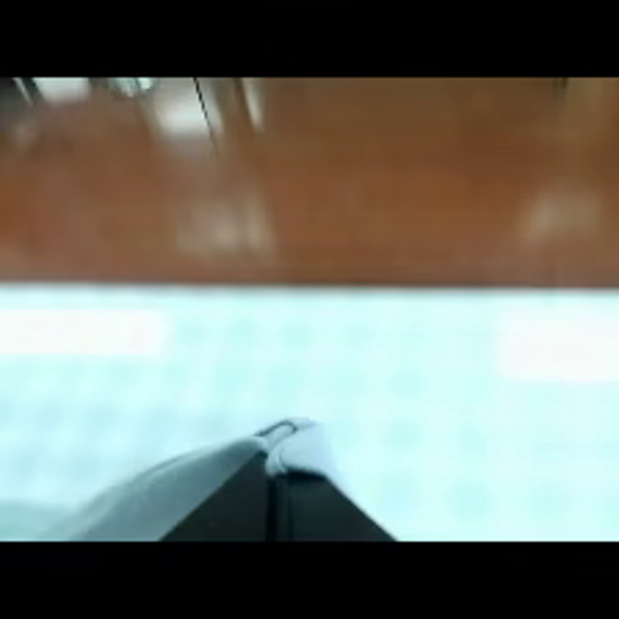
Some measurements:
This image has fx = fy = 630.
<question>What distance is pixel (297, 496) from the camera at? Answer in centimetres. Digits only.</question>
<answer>15.9</answer>
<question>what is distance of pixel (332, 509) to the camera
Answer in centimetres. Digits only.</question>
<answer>15.0</answer>
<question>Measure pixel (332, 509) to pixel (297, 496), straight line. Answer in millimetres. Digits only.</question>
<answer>13</answer>
